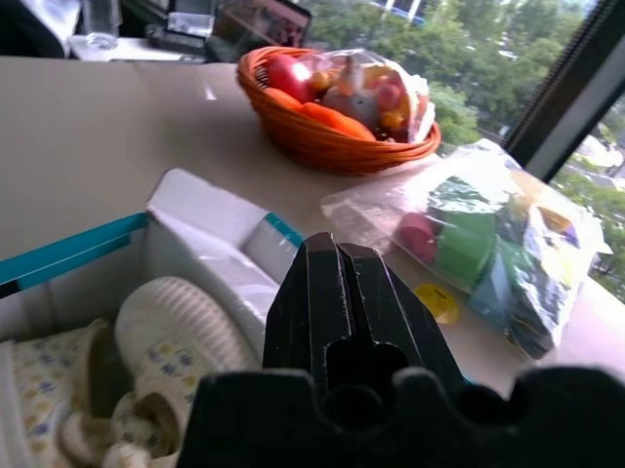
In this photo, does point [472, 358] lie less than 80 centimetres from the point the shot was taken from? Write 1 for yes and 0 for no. 1
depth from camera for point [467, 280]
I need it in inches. approximately 14.0 inches
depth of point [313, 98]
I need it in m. approximately 0.506 metres
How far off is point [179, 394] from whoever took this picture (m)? approximately 0.171 metres
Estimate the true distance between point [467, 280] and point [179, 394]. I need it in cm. approximately 27.8 centimetres
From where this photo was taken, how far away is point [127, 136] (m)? approximately 0.431 metres
